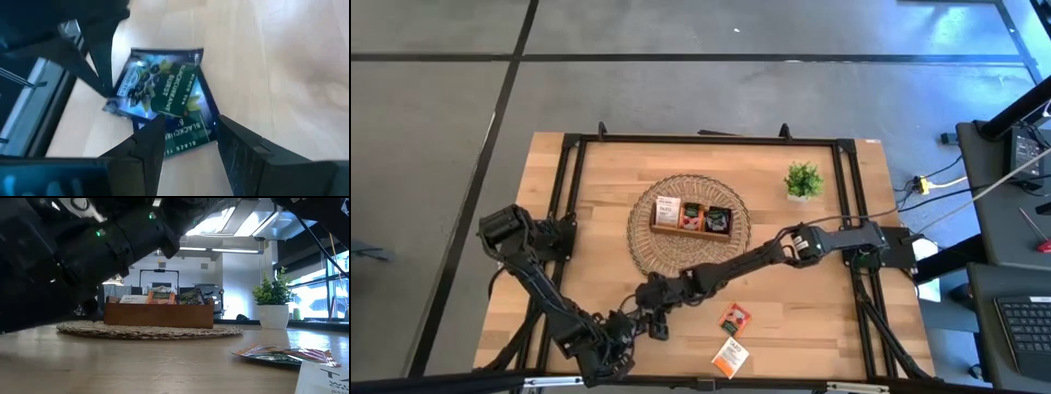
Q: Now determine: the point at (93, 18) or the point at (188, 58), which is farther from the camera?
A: The point at (188, 58).
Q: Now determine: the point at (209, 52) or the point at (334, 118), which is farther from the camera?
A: The point at (209, 52).
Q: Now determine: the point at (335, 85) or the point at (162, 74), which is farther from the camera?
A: The point at (162, 74).
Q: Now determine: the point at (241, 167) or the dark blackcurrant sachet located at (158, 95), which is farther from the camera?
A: The dark blackcurrant sachet located at (158, 95).
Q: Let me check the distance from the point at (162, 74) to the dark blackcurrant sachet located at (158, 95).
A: 0.019 m.
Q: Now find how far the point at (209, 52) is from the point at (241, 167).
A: 0.094 m.
